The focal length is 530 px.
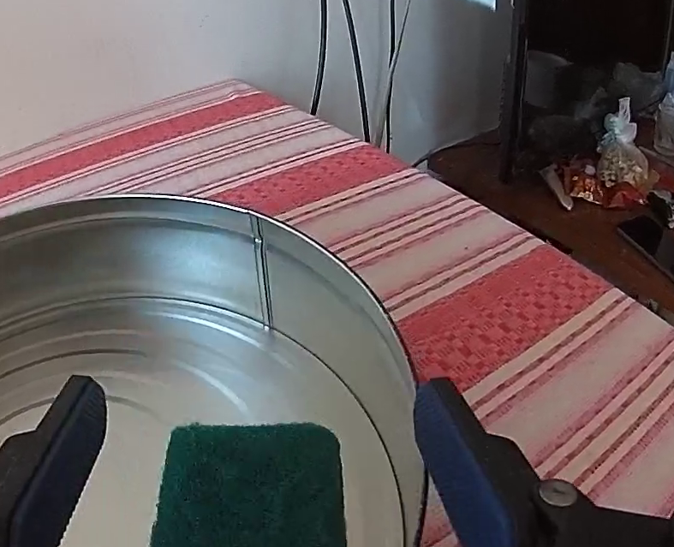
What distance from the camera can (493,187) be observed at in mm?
731

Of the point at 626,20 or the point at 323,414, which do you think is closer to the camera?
the point at 323,414

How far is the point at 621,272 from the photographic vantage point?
22.93 inches

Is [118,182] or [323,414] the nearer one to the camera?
[323,414]

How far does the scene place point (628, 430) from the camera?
19.9cm

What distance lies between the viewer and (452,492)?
9.2 cm

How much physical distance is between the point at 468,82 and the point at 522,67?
243mm

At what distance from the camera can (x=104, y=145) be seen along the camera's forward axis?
448 millimetres

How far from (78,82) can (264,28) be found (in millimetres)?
220

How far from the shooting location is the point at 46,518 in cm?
7.3

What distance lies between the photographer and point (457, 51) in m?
0.755

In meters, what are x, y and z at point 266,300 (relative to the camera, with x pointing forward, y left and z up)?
(0.229, 0.030, -0.012)

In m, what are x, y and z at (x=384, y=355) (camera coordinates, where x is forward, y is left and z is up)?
(0.173, -0.016, -0.027)

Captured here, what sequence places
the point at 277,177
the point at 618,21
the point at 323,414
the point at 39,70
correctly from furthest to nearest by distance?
the point at 618,21 → the point at 39,70 → the point at 277,177 → the point at 323,414

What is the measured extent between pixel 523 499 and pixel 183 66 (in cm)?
55.5

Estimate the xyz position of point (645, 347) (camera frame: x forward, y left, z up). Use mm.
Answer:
(234, -157, -39)

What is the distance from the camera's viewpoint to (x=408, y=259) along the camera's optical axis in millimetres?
297

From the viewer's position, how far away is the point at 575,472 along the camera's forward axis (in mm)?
187

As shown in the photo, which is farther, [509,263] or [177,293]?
[509,263]

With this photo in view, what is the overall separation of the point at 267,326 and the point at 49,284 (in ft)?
0.377

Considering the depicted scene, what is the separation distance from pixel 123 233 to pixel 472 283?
0.589 feet

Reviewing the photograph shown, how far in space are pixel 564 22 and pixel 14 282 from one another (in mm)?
657

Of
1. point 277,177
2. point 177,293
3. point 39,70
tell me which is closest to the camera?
point 177,293
